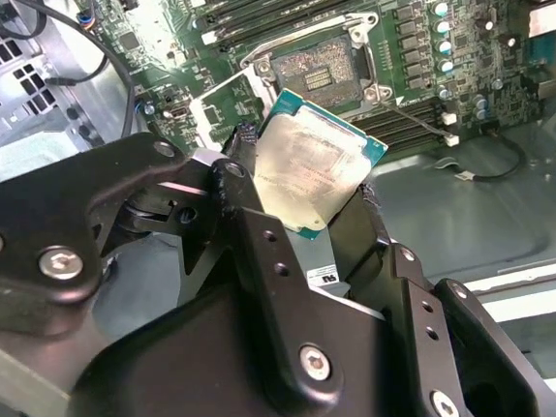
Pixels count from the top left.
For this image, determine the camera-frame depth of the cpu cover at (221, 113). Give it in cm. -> 30.8cm
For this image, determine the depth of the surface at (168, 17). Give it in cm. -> 26.4cm
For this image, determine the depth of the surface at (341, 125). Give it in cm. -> 13.7cm
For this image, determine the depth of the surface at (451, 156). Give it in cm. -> 31.3cm
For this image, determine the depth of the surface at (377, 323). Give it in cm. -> 9.1cm
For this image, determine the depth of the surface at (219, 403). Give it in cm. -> 5.7cm
